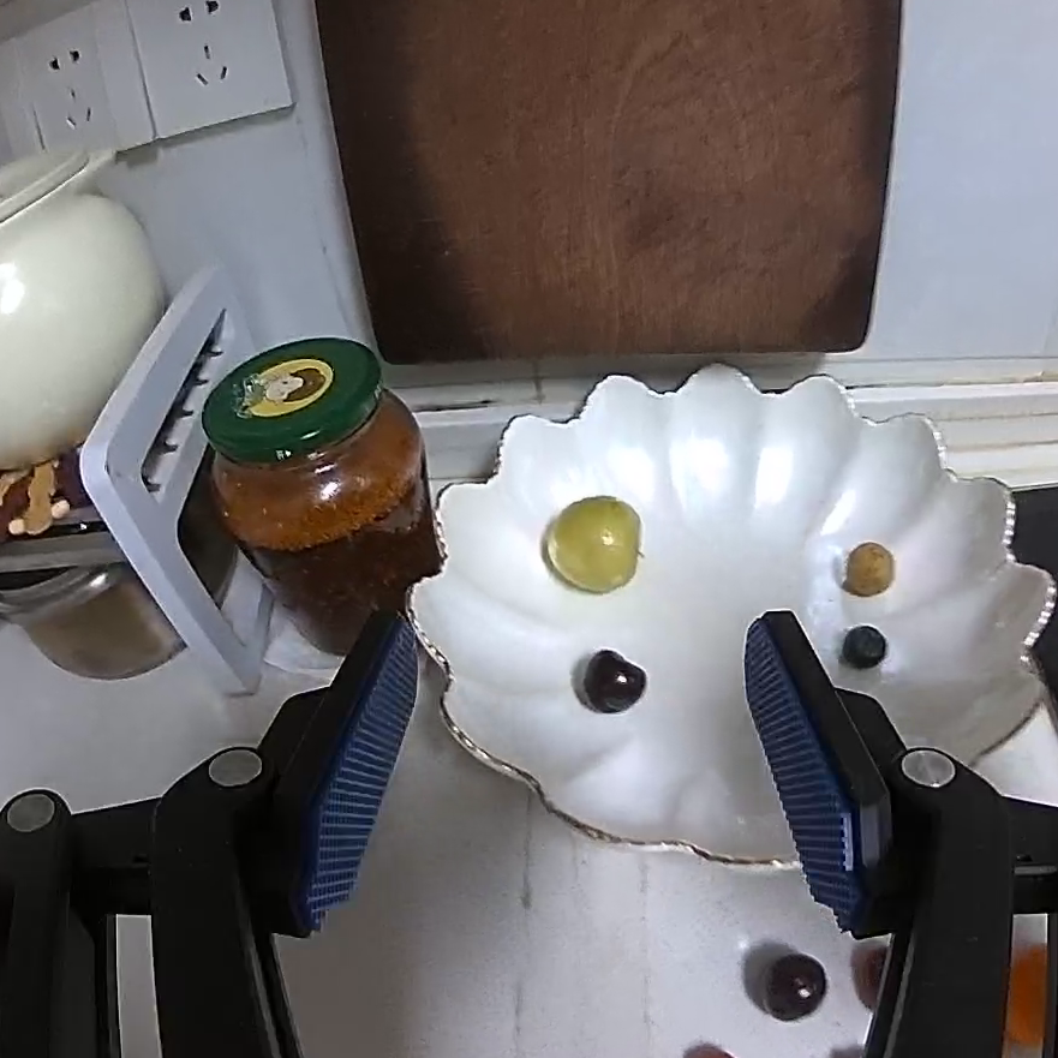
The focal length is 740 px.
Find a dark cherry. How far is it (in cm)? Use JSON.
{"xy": [610, 682], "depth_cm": 31.0}
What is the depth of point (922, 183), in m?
0.35
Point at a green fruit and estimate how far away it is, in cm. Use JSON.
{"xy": [592, 544], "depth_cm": 35.2}
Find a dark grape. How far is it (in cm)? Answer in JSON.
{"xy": [794, 982], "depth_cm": 20.2}
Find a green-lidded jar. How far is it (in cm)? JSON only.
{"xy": [320, 488], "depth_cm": 29.0}
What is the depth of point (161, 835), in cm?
6.2
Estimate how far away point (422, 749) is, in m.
0.32
